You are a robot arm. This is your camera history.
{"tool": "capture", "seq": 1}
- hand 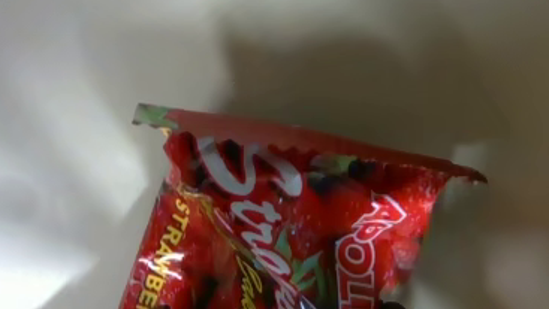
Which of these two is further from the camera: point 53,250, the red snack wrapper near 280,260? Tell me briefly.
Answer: Point 53,250 is further away.
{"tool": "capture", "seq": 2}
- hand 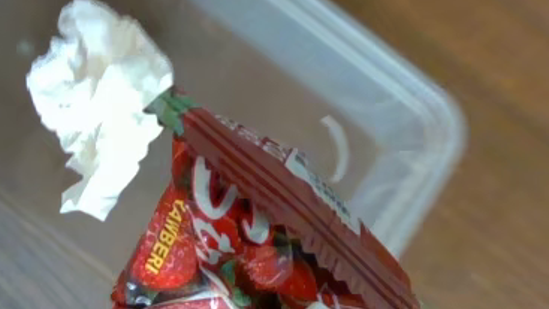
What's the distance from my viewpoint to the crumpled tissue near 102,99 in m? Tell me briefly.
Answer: The camera is 0.256 m from the crumpled tissue near 102,99.
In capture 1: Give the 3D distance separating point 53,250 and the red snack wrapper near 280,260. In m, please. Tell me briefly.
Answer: The distance is about 0.058 m.
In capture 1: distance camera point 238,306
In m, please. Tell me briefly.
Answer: About 0.084 m from the camera.
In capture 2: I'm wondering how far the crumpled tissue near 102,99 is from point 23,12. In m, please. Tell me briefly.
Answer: approx 0.092 m
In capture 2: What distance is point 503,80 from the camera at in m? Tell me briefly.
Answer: That's 0.291 m.
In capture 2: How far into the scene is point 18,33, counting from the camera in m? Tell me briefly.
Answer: Looks like 0.294 m.
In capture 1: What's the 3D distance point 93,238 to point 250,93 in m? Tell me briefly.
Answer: Just about 0.048 m.
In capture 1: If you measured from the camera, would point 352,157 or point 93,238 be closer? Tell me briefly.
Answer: The closer one is point 352,157.
